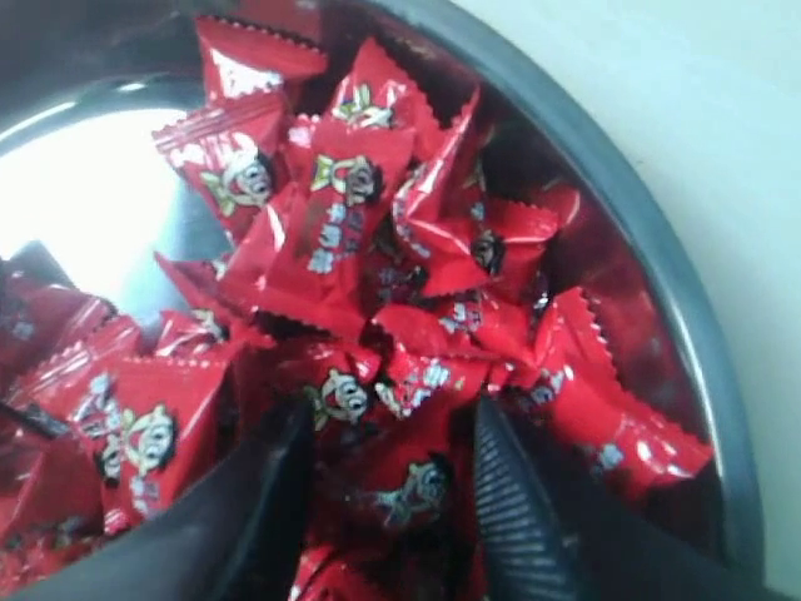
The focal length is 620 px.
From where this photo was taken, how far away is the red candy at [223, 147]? That's 133 mm.
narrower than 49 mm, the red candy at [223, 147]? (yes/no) yes
